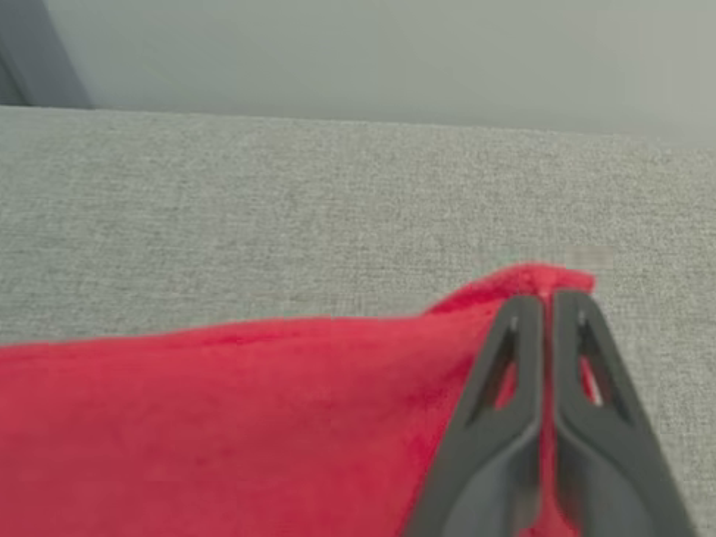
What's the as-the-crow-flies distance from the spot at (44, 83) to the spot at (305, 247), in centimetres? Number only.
49.0
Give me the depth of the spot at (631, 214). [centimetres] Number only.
26.6
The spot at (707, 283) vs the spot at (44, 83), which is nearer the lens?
spot at (707, 283)
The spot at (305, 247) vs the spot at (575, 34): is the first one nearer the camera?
Yep
